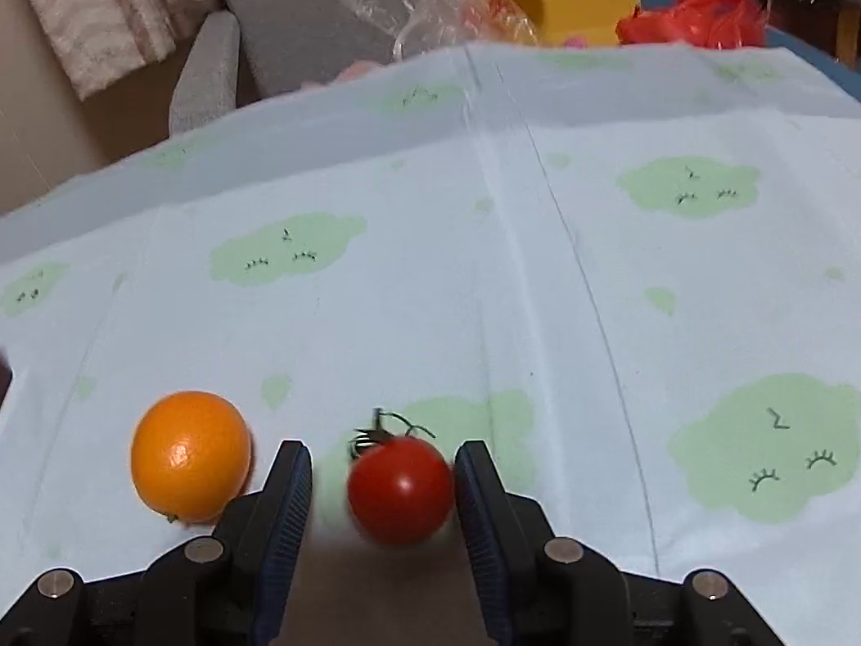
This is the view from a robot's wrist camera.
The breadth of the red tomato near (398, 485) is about 2.5 centimetres.
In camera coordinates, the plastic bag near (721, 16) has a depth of 46.8 centimetres.
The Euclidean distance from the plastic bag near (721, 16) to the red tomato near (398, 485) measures 73.2 centimetres.
